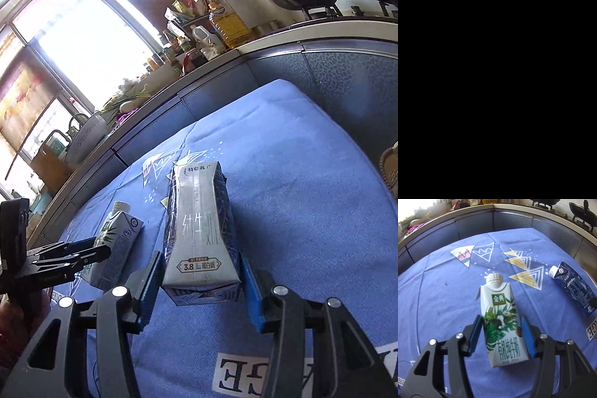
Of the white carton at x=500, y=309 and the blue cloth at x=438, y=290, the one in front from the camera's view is the white carton.
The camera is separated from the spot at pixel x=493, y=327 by 4.3 inches.
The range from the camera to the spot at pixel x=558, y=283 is 7.6 inches.
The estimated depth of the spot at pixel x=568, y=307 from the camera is 6.6 inches.
